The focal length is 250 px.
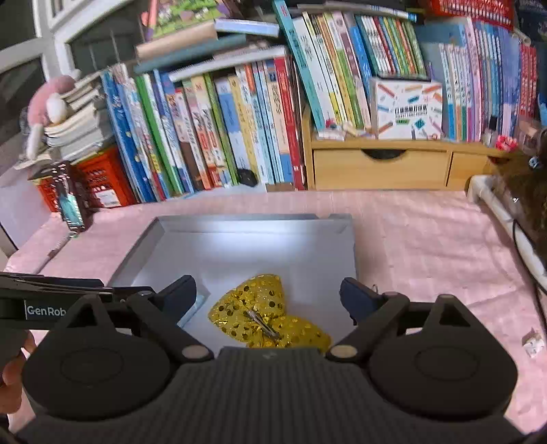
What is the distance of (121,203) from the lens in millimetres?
489

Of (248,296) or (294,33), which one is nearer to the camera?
(248,296)

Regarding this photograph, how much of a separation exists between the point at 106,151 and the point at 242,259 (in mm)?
346

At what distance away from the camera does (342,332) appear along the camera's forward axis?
0.222m

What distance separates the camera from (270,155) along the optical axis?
454 millimetres

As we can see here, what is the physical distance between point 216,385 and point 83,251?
499 millimetres

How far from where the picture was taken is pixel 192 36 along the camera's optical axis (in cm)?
33.6

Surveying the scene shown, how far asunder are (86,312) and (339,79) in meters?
0.442

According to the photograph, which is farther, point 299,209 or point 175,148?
point 175,148

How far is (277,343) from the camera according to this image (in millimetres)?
192

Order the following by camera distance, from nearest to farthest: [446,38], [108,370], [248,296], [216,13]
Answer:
[108,370] → [248,296] → [446,38] → [216,13]

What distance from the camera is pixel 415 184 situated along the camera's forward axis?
0.378 m

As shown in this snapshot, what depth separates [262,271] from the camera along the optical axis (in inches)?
11.92

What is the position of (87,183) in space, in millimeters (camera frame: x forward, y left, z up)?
(474, 421, 79)

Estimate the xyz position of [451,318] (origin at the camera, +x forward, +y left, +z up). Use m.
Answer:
(0.070, -0.065, -0.036)

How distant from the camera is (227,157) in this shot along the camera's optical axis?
0.466m

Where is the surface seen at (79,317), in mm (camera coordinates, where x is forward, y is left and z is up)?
(64, 66, -34)

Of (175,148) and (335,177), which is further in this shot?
(175,148)

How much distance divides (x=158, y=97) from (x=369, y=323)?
0.468 m

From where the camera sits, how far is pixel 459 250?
267mm

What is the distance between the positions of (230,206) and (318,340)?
0.293m

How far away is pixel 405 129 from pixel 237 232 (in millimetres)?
306

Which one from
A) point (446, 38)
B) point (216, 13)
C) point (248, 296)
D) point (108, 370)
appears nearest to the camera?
point (108, 370)
